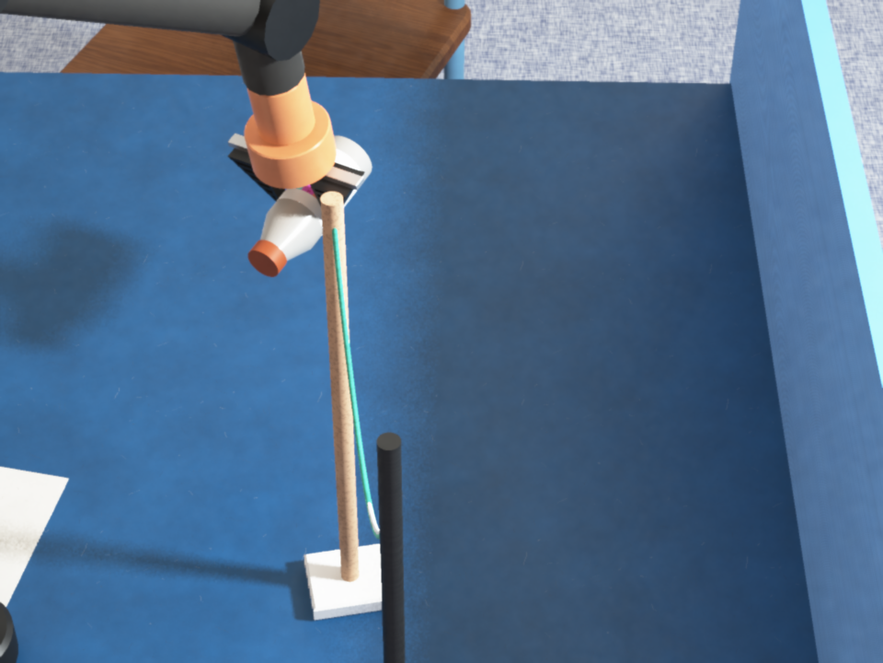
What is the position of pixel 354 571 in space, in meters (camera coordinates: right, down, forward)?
(-0.069, 0.189, 1.471)

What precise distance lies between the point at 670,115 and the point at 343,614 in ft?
2.395

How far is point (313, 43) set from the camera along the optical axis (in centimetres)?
241.9

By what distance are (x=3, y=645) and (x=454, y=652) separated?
1.129 ft

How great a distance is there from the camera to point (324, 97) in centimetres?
197.2

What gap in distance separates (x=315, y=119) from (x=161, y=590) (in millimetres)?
397

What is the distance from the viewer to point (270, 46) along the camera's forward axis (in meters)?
1.378

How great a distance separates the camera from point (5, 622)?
1422 millimetres

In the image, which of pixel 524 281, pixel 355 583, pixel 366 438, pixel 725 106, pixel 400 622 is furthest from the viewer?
pixel 725 106

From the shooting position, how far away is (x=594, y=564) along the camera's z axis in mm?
1511

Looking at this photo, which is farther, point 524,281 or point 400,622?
point 524,281

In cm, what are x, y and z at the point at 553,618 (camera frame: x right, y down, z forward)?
(8.8, 22.6, 147.2)

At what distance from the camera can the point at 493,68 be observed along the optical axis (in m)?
3.167

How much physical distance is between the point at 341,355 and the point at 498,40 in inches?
78.55

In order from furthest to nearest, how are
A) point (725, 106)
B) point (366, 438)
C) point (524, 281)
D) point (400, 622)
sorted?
point (725, 106) → point (524, 281) → point (366, 438) → point (400, 622)

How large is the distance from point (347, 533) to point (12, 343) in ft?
1.428

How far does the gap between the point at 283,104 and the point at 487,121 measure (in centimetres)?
52.4

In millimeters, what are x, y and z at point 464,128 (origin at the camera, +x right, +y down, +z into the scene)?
(24, -210, 1933)

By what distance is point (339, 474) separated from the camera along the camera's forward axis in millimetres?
1393

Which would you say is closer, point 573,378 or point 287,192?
point 287,192

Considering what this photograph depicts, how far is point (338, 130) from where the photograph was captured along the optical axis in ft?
6.334

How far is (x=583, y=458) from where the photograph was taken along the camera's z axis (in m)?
1.596
